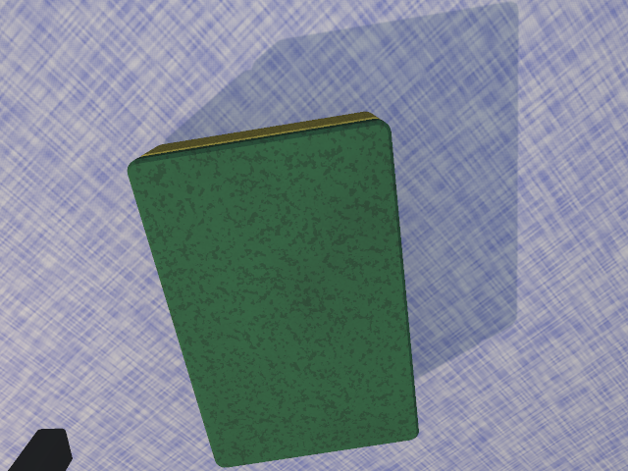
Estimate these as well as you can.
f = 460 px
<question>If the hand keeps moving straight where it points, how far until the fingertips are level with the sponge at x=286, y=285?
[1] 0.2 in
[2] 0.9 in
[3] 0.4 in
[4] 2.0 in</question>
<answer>[4] 2.0 in</answer>
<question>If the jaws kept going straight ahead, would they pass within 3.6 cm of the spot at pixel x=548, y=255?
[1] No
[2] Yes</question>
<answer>[1] No</answer>
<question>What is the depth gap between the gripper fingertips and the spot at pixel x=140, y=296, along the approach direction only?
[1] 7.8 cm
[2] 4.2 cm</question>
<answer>[1] 7.8 cm</answer>
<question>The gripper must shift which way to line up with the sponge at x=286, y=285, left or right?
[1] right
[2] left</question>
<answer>[2] left</answer>
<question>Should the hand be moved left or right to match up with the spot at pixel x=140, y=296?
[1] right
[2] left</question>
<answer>[2] left</answer>
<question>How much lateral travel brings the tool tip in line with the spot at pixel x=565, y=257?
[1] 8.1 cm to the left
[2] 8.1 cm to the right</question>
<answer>[2] 8.1 cm to the right</answer>
